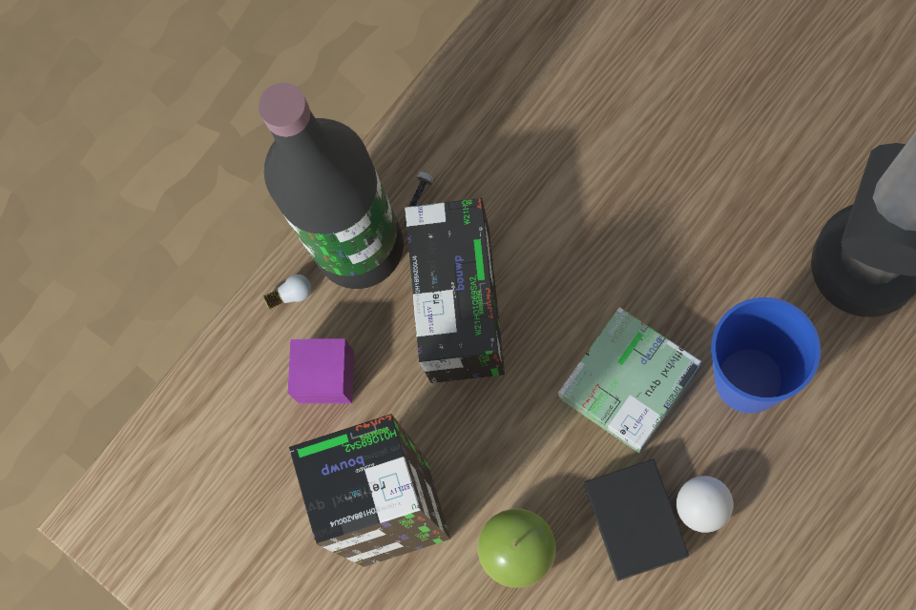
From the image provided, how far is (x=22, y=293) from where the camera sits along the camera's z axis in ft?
6.809

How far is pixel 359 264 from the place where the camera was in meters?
1.104

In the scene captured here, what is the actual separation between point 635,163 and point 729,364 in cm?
18.7

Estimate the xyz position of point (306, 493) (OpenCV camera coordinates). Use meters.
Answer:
(-0.099, 0.124, 0.922)

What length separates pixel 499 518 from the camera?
1063 millimetres

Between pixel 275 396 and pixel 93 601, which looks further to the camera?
pixel 93 601

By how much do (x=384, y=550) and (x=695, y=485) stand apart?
0.787ft

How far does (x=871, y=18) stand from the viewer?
1.186 metres

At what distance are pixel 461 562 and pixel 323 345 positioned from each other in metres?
0.203

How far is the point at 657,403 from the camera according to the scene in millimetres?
1090

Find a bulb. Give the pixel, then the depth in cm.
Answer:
(289, 292), 115.1 cm

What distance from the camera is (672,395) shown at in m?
1.091

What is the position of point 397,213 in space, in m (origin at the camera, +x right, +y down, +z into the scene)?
(-0.051, -0.078, 1.181)

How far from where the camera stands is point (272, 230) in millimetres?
2064

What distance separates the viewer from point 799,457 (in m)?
1.097

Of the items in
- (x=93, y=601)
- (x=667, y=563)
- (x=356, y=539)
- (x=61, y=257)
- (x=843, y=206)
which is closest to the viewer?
(x=356, y=539)

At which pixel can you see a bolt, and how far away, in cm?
[421, 187], 117.4 cm

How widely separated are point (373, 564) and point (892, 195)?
1.587 ft

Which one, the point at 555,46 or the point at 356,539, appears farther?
the point at 555,46
